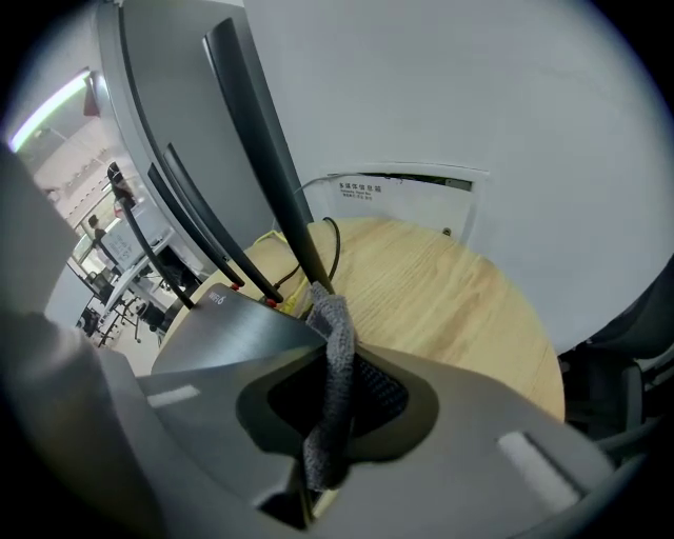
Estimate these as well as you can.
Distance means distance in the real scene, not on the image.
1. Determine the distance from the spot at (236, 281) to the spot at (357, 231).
0.219 metres
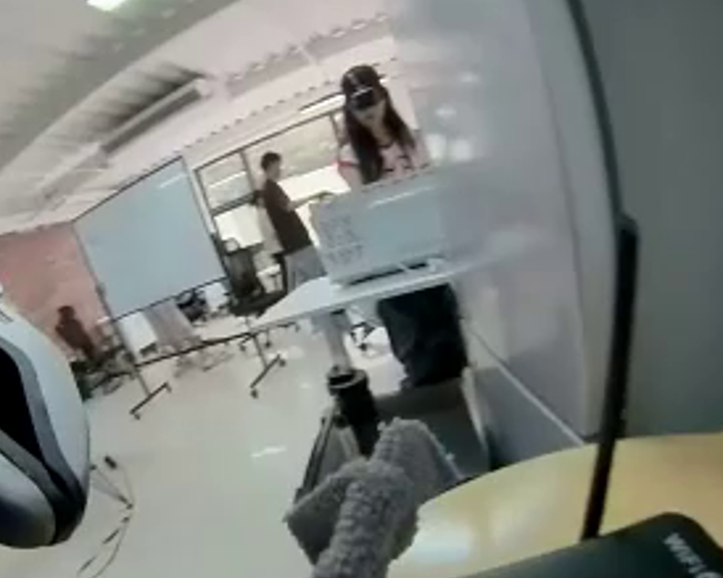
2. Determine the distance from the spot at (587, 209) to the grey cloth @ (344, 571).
0.357 metres
